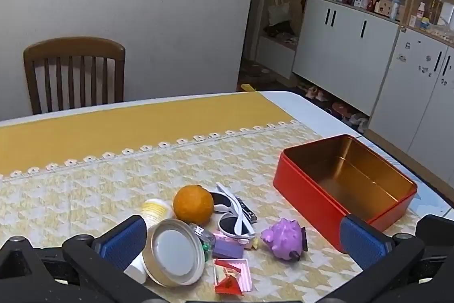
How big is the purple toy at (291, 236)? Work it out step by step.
Real span ≈ 4.8 cm
Edges: (272, 252), (303, 227)
Span in the image = √((303 - 272)² + (252 - 227)²) = 40 px
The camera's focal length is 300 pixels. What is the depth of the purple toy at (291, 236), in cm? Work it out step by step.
Distance = focal length × real span / span in the image = 300 × 4.8 / 40 = 36.0 cm
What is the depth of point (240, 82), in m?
2.879
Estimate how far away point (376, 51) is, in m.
2.089
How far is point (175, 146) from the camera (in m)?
0.540
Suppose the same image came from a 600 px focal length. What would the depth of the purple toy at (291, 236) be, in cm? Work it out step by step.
Distance = focal length × real span / span in the image = 600 × 4.8 / 40 = 72.0 cm
